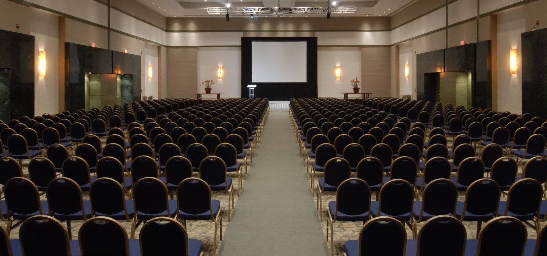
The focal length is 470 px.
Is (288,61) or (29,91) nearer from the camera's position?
(29,91)

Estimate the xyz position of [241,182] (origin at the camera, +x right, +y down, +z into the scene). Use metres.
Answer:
(-0.52, 0.90, 7.74)

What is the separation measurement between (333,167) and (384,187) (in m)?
1.42

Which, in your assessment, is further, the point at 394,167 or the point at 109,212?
the point at 394,167

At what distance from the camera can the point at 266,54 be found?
32054mm

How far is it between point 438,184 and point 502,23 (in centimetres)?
1606

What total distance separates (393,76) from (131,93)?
17.4 m

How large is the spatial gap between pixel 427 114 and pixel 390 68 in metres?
19.8

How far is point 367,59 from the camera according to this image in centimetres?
3273

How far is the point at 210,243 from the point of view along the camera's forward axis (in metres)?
5.10

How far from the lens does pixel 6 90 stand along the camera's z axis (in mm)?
14485

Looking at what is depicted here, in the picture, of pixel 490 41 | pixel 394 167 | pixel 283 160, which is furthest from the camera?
pixel 490 41

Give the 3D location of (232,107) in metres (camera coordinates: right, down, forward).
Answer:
(-1.51, -0.75, 17.48)

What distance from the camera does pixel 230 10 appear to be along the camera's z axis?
25781 mm

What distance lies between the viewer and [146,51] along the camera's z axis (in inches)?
1136

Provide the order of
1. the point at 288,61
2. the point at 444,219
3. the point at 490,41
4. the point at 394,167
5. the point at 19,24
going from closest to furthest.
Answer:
the point at 444,219 < the point at 394,167 < the point at 19,24 < the point at 490,41 < the point at 288,61

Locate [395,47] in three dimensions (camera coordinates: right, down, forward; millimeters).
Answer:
(8190, -5420, 31881)

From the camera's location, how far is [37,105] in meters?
16.9

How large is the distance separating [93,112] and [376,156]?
33.5 feet

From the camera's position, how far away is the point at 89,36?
20.2 m

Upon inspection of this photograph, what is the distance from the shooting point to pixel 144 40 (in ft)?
90.4

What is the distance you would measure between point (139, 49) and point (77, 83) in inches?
325

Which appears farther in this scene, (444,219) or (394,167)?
(394,167)
